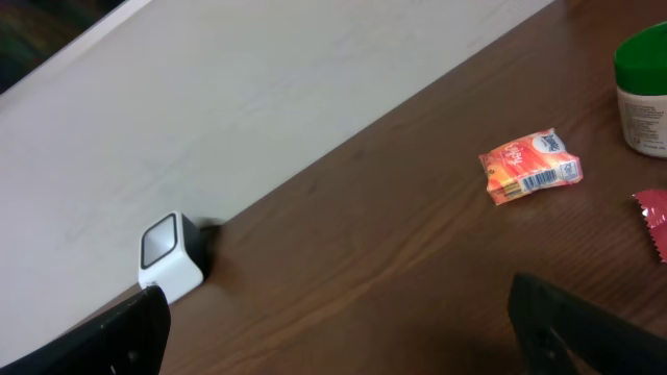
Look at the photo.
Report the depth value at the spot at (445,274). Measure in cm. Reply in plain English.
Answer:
In this image, the depth of the spot at (445,274) is roughly 29.2 cm.
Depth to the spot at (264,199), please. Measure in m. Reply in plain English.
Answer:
Measured from the camera, the spot at (264,199) is 0.627 m away.
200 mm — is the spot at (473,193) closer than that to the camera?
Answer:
Nope
